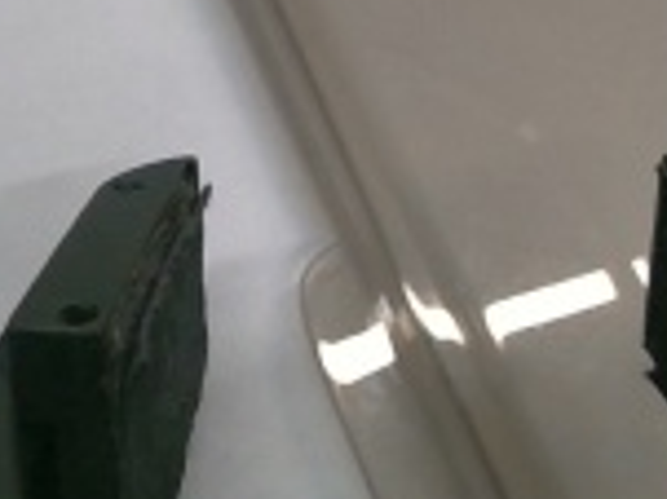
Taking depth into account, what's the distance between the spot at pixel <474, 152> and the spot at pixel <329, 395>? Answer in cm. 4 cm
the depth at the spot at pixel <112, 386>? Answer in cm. 7 cm
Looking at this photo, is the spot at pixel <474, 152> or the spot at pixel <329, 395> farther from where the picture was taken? the spot at pixel <474, 152>
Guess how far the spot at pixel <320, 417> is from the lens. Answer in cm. 11 cm
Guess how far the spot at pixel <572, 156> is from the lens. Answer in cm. 14 cm
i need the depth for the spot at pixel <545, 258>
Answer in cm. 13 cm
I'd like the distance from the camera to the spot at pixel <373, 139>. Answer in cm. 13 cm
